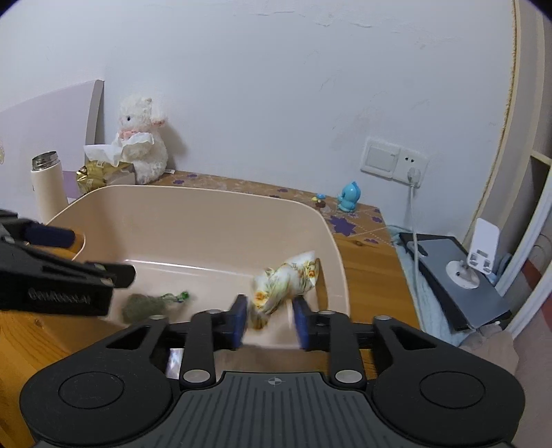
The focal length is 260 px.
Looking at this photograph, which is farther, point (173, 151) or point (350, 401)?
point (173, 151)

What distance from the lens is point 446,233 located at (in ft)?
2.135

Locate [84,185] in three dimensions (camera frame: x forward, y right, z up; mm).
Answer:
(485, -464, 133)

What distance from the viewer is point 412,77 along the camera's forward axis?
17.87 inches

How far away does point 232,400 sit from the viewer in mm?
49

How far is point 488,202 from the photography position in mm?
547

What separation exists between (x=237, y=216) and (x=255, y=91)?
1.312ft

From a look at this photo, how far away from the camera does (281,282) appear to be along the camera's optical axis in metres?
0.126

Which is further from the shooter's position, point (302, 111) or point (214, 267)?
point (302, 111)

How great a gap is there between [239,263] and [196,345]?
0.276m

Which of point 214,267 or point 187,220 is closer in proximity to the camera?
point 187,220

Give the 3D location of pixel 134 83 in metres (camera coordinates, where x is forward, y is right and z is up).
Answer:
(0.549, -0.401, 0.447)

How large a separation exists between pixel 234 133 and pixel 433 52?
1.814ft

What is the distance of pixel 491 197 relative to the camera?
1.761 ft

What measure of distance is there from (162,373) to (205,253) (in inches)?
11.56

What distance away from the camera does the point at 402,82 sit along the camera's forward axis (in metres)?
0.468

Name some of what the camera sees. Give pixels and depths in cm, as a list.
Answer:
- blurred floral-wrapped packet (284, 281): 12.6 cm

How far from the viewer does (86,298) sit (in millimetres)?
103
